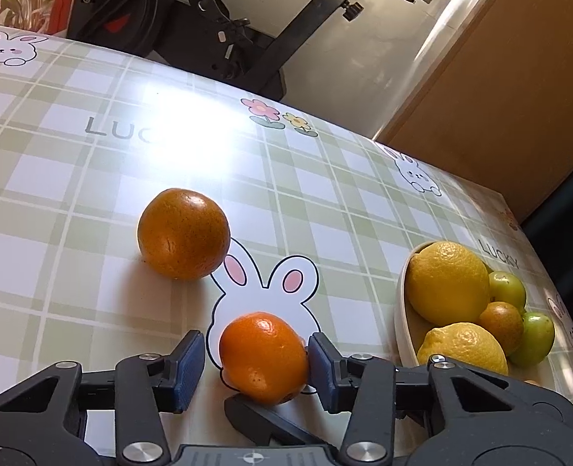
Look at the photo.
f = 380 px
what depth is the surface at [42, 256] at roughly 15.1 cm
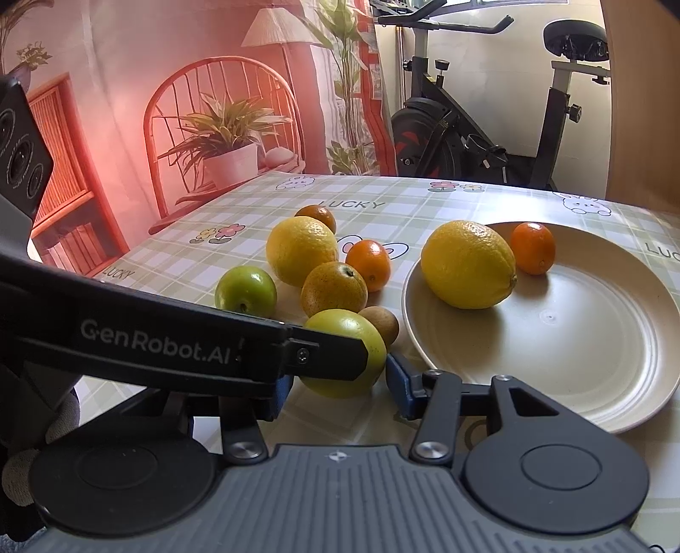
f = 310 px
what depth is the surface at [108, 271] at roughly 39.0 cm
